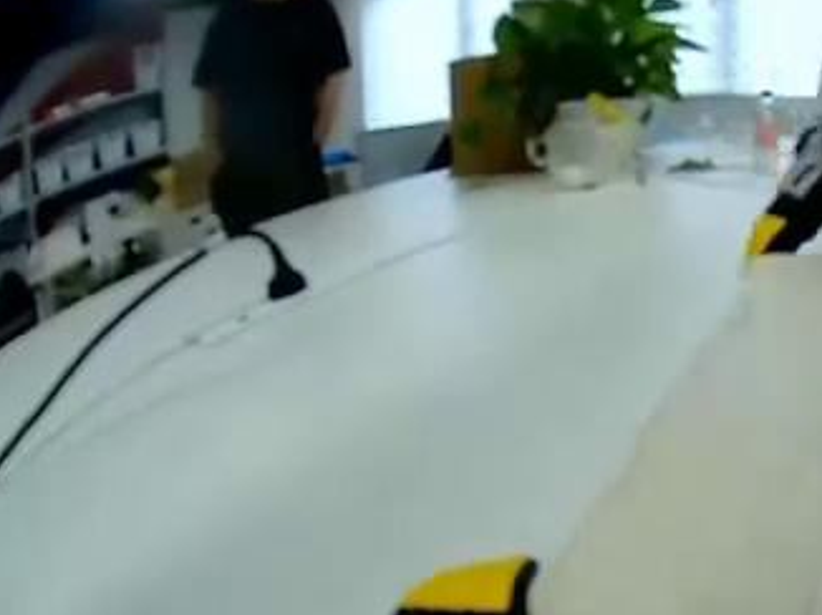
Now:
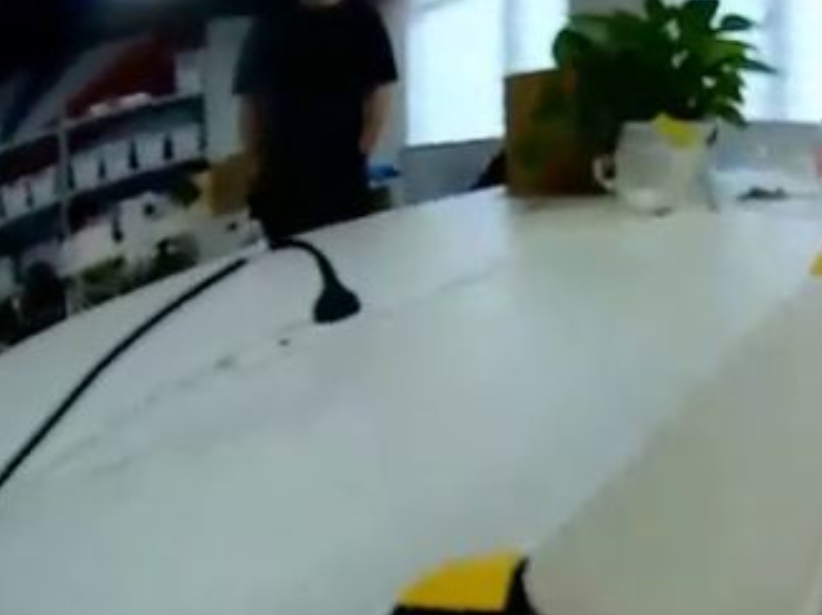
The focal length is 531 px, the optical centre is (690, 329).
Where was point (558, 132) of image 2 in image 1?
[499, 113]
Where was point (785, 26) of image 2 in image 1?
[734, 0]
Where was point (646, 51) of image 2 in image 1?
[582, 33]
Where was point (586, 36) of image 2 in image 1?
[522, 22]
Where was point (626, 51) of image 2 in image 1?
[561, 34]
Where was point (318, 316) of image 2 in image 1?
[273, 295]
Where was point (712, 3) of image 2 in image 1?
out of view
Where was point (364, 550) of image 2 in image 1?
[297, 462]
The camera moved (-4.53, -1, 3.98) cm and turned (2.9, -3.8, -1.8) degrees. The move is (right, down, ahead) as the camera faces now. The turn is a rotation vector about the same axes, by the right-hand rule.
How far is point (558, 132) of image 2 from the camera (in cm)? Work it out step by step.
In image 1: (499, 113)
Lens distortion: too large to triangulate
Estimated depth ≈ 89.0 cm
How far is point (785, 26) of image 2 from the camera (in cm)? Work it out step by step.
In image 1: (734, 0)
Lens distortion: too large to triangulate
Estimated depth ≈ 221.3 cm
